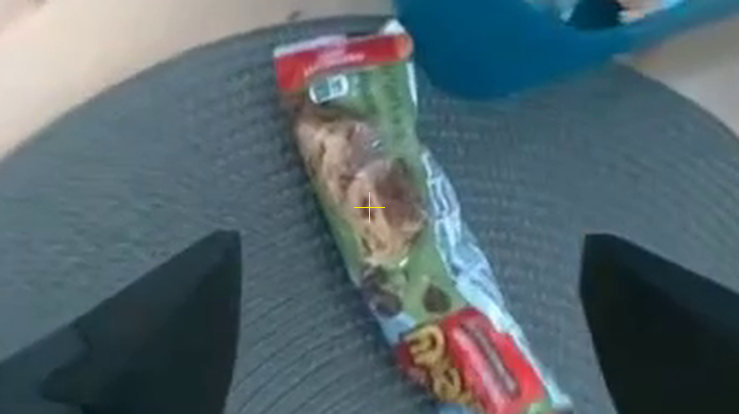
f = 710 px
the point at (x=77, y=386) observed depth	2.5 in
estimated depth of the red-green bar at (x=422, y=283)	7.5 in
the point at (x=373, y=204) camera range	7.4 in
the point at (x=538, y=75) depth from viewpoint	8.0 in
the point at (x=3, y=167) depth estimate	7.3 in
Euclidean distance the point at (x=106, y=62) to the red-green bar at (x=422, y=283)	4.3 in
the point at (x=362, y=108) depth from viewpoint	7.6 in
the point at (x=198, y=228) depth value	7.8 in
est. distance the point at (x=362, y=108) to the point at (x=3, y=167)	3.9 in
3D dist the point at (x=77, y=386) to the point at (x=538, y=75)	6.6 in
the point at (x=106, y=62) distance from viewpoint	7.9 in
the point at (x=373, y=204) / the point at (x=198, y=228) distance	2.0 in
